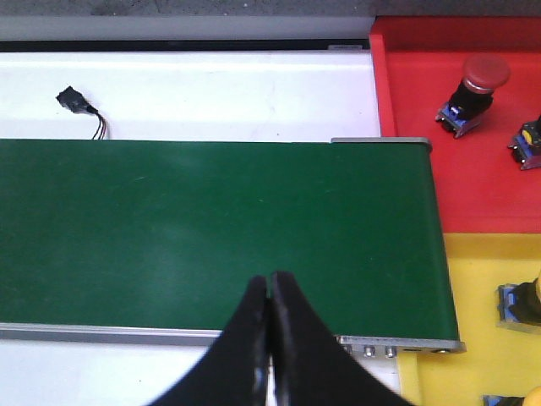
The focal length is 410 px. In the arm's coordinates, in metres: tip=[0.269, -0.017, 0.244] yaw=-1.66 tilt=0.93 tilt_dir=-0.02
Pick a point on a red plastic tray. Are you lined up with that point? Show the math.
Red plastic tray: at (485, 194)
Where the gripper would land, going straight down: (300, 386)
Offset right in the picture ≈ 0.170 m
Offset up in the picture ≈ 0.156 m
Picture right, in the arm's axes = (cos(yaw), sin(yaw)) = (cos(-1.66), sin(-1.66)) = (-0.089, -0.996)
Picture up, in the arm's axes = (-sin(yaw), cos(yaw)) = (0.996, -0.089)
Move = offset right · picture right + offset up · picture up = 0.170 · (-0.089, -0.996) + 0.156 · (0.996, -0.089) = (0.140, -0.183) m
New position = tip + move = (0.269, -0.017) + (0.140, -0.183) = (0.409, -0.200) m
Distance to move = √(0.140² + (-0.183)²) = 0.230 m
Lined up (within 0.02 m)? 0.230 ≥ 0.02, so no
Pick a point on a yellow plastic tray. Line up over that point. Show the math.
Yellow plastic tray: at (500, 364)
Where the gripper would land, going straight down: (300, 386)
Offset right in the picture ≈ 0.144 m
Offset up in the picture ≈ 0.018 m
Picture right, in the arm's axes = (cos(yaw), sin(yaw)) = (cos(-1.66), sin(-1.66)) = (-0.089, -0.996)
Picture up, in the arm's axes = (-sin(yaw), cos(yaw)) = (0.996, -0.089)
Move = offset right · picture right + offset up · picture up = 0.144 · (-0.089, -0.996) + 0.018 · (0.996, -0.089) = (0.005, -0.145) m
New position = tip + move = (0.269, -0.017) + (0.005, -0.145) = (0.274, -0.162) m
Distance to move = √(0.005² + (-0.145)²) = 0.145 m
Already lined up (within 0.02 m)? 0.145 ≥ 0.02, so no
